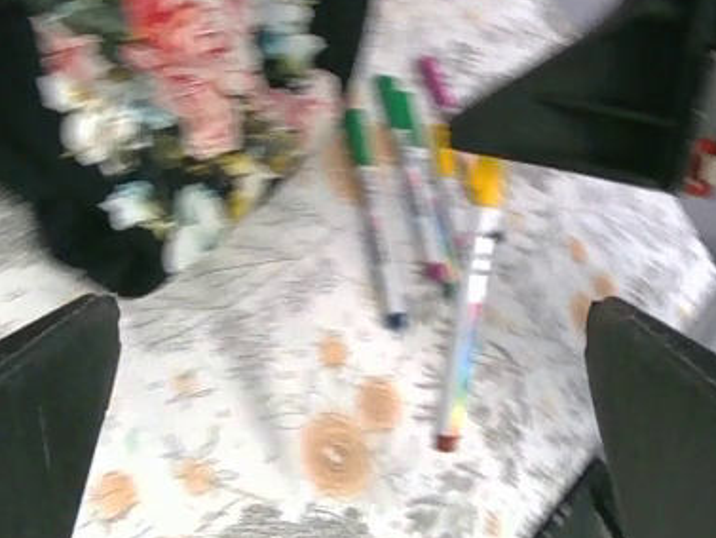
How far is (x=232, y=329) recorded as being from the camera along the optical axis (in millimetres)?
403

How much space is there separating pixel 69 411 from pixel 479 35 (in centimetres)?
58.2

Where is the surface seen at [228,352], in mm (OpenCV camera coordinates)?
(-62, 39, 397)

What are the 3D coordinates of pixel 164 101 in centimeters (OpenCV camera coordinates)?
(-8.8, -7.6, 36.8)

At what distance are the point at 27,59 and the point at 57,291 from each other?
0.098 meters

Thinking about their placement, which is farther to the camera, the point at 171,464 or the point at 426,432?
the point at 426,432

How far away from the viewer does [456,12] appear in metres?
0.639

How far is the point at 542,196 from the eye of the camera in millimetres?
619

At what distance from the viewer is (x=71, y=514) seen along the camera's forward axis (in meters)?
0.130

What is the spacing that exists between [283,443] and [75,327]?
0.281 m

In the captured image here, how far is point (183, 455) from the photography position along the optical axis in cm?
36.4

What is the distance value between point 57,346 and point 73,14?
30.4cm

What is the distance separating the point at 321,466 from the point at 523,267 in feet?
0.764

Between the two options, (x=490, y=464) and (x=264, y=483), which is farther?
(x=490, y=464)

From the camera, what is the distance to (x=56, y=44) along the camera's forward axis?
364mm

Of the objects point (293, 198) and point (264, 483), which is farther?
point (293, 198)

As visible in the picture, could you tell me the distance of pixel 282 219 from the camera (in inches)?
17.62

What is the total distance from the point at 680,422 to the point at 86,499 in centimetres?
28.0

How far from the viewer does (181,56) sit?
0.417 meters

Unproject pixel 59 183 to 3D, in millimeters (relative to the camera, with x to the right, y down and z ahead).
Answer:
(-124, -36, 339)

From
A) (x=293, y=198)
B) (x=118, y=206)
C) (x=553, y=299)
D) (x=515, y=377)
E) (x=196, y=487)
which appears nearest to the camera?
(x=118, y=206)

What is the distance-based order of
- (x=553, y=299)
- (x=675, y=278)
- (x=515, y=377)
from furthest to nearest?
(x=675, y=278), (x=553, y=299), (x=515, y=377)

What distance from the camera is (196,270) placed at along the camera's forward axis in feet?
1.317
